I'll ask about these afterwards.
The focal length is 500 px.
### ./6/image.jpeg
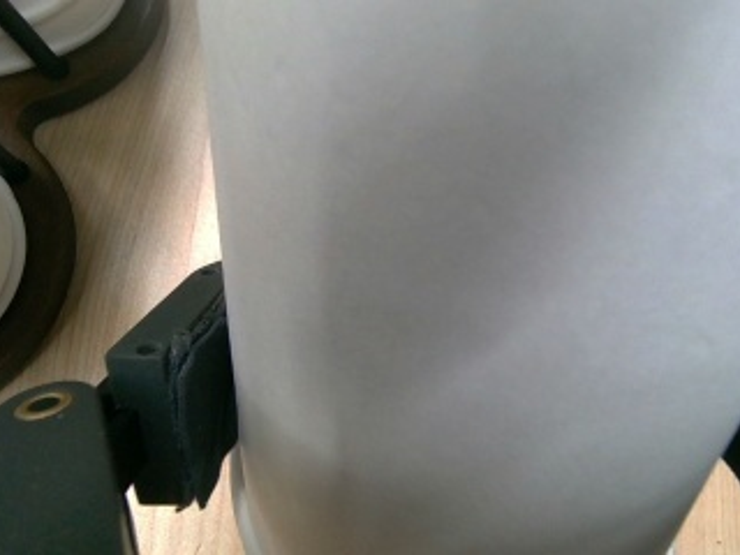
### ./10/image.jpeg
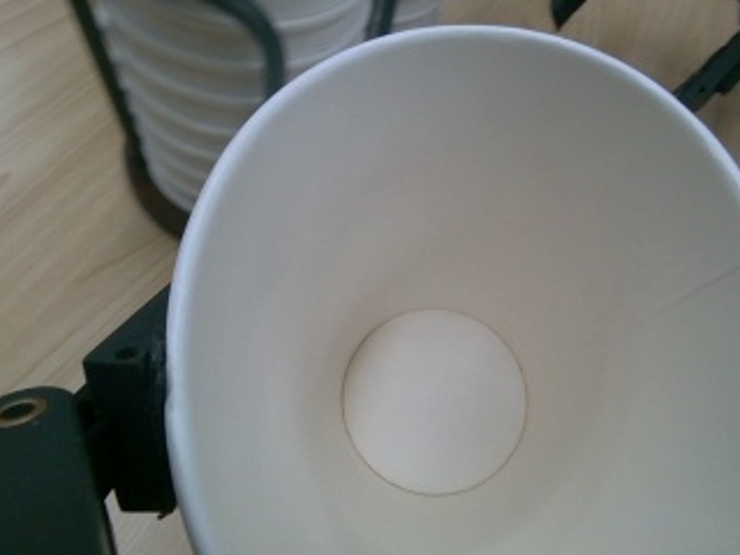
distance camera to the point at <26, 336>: 198 millimetres
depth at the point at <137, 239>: 225 millimetres
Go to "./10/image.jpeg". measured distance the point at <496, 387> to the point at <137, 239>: 169 millimetres
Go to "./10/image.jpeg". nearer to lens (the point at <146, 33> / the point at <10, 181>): the point at <146, 33>
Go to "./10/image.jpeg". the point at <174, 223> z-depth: 222 millimetres
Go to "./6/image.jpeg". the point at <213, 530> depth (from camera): 153 millimetres
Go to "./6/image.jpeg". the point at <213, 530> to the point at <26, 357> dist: 77 millimetres
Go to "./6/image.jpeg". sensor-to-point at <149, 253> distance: 171 millimetres
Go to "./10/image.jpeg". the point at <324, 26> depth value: 145 millimetres
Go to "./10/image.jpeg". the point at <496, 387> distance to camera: 135 millimetres
